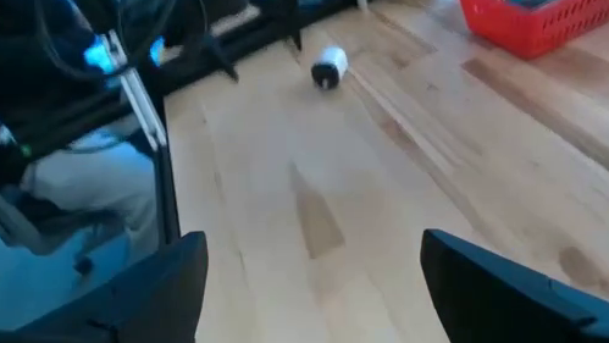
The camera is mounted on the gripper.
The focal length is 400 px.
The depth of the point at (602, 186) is 27.4 centimetres.
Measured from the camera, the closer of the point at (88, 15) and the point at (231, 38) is the point at (88, 15).
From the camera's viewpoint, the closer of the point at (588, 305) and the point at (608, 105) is the point at (588, 305).
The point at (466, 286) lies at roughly 8.6 centimetres from the camera.
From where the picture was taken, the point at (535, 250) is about 25.8 centimetres away.
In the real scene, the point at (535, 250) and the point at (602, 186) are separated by 6.9 centimetres, point to point.
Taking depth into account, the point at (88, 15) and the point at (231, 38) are 19.3 centimetres apart.
